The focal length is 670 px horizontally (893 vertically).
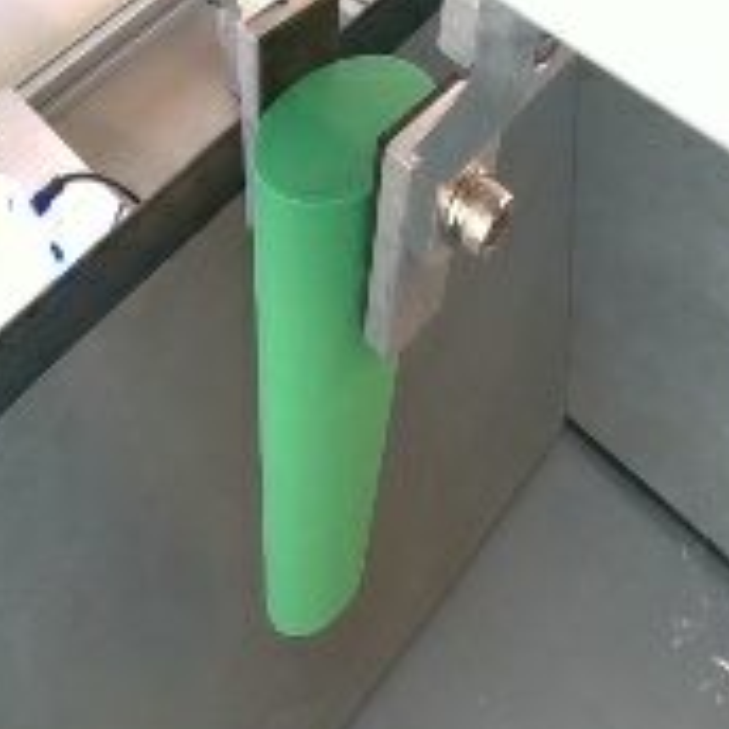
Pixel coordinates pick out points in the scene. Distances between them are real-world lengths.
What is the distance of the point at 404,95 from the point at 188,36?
2.357 ft

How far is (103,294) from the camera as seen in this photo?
11.96 inches

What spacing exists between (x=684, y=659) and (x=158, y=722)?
0.936ft

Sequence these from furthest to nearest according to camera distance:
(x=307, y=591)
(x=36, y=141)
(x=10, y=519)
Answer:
(x=36, y=141)
(x=10, y=519)
(x=307, y=591)

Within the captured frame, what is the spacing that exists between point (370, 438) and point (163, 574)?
16.6cm

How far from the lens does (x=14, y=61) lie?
2.376 ft

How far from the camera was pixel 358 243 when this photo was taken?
0.456ft

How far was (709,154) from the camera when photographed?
0.401 metres

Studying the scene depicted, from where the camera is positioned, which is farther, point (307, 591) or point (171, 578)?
point (171, 578)

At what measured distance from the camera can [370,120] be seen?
139mm

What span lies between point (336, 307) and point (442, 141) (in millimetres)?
40

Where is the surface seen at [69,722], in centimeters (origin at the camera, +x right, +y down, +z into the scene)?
(-13.2, 12.1, 28.2)

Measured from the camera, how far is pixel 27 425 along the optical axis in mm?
272

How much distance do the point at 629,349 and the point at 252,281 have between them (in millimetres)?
241

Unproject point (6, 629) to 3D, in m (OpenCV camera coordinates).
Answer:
(-0.154, 0.085, 0.267)

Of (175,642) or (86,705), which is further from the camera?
(175,642)

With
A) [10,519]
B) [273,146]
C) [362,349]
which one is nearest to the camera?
[273,146]

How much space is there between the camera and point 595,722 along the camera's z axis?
367 mm

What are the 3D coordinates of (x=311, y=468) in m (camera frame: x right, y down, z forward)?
(-0.015, 0.021, 0.180)

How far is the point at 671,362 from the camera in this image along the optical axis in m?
0.415

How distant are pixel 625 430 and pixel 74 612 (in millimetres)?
329

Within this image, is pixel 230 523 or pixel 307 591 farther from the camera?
pixel 230 523

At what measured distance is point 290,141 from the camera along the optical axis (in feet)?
0.445
